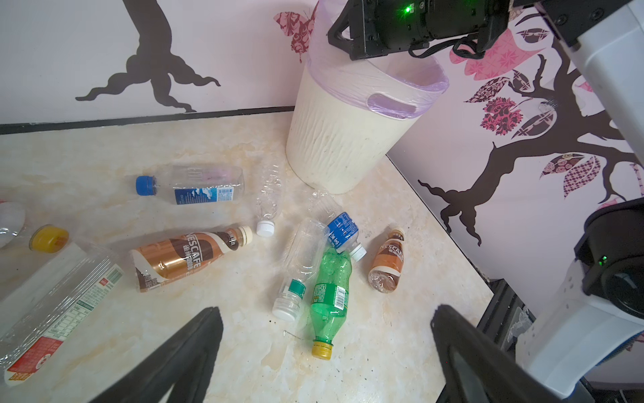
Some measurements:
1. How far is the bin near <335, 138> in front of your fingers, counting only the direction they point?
14.3 inches
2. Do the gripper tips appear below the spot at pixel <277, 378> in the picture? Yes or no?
no
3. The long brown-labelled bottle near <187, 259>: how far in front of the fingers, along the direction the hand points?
7.1 inches
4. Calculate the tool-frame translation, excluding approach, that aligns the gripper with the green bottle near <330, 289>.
0.4 inches right, 8.4 inches down
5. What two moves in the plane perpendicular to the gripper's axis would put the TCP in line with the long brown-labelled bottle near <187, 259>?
7.6 inches left, 5.2 inches down
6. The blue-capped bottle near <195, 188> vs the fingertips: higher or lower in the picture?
higher
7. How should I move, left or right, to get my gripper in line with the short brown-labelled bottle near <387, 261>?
right
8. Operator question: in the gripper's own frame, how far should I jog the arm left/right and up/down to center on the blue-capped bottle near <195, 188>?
8.6 inches left, 3.0 inches down
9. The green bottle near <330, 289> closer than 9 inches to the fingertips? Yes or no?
no
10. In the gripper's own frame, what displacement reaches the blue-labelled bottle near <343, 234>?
1.5 inches right, 7.2 inches down, 12.0 inches forward
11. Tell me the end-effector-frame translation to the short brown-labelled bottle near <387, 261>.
5.0 inches right, 9.1 inches down, 11.1 inches forward
